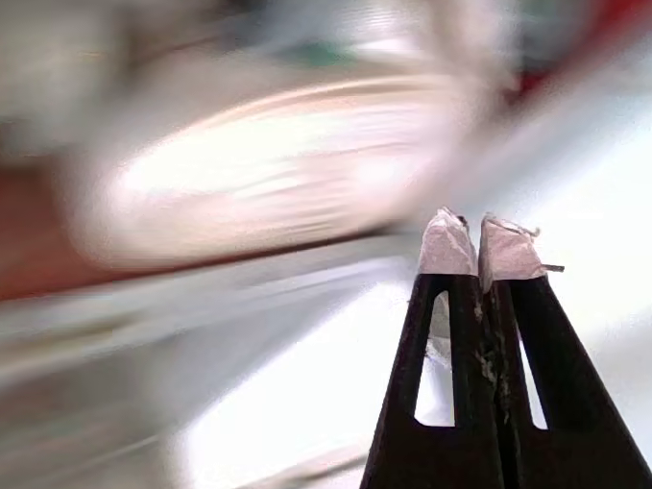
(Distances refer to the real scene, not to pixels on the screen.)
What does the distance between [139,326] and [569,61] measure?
344mm

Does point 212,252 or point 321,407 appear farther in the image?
point 321,407

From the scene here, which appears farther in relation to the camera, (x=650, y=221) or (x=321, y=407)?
(x=321, y=407)

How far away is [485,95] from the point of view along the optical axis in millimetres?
420

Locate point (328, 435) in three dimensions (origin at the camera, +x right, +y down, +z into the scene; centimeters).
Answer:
(0.7, 26.8, 88.1)

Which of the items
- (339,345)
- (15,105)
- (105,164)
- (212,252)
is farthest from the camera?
(339,345)

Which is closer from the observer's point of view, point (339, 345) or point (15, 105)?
point (15, 105)

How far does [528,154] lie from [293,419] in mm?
634

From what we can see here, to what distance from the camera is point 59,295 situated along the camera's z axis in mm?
412

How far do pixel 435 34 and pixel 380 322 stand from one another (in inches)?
16.25

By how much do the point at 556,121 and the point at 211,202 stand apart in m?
0.232

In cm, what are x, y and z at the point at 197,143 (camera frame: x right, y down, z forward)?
(-6.5, -5.2, 34.6)

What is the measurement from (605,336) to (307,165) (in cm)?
24.6

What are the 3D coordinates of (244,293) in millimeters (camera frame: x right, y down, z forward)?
(-57, 36, 472)

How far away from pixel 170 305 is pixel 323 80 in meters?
0.184

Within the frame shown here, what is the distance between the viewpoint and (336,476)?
0.912 metres

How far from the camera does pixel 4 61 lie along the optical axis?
0.265 metres

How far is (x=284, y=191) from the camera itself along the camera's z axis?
0.428 metres

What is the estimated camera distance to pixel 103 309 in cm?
41.5

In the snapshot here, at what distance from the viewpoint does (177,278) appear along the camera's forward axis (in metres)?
0.446

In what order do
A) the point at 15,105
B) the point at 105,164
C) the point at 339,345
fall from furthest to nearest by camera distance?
the point at 339,345 → the point at 105,164 → the point at 15,105

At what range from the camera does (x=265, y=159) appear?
38.4 centimetres

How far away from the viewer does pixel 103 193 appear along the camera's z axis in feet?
1.206
